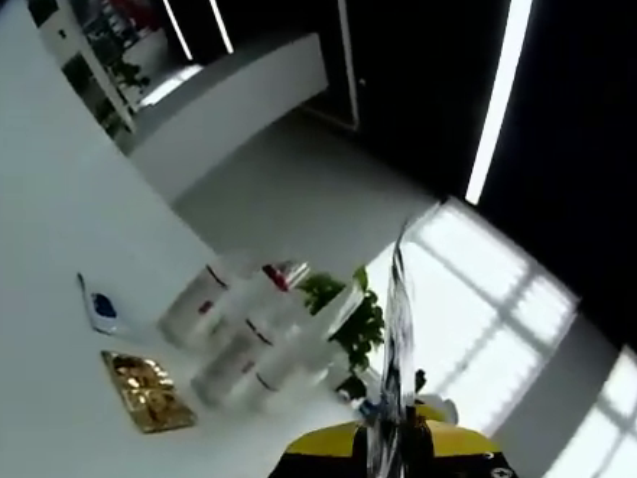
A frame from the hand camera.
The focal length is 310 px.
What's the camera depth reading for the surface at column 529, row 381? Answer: 191 cm
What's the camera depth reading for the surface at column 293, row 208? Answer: 328 cm
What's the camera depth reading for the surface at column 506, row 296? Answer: 234 cm
